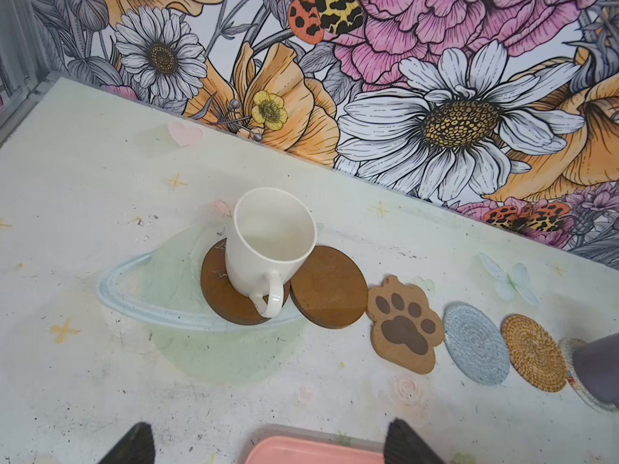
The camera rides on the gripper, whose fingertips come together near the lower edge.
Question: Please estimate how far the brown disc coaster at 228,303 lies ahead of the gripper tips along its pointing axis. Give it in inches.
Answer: 9.3 in.

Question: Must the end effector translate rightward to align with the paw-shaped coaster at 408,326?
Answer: Yes.

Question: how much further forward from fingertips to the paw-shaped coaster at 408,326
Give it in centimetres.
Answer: 27.4 cm.

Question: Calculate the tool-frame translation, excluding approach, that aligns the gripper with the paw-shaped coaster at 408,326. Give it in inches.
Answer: 7.3 in to the right; 6.7 in down.

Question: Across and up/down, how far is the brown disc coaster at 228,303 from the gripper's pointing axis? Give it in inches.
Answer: 1.8 in to the left; 4.3 in down.

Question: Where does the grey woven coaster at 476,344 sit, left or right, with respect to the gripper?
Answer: Right.

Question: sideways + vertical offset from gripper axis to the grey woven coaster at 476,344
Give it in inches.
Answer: 11.4 in to the right; 8.0 in down.

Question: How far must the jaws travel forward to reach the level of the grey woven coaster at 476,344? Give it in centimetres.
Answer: 27.8 cm.

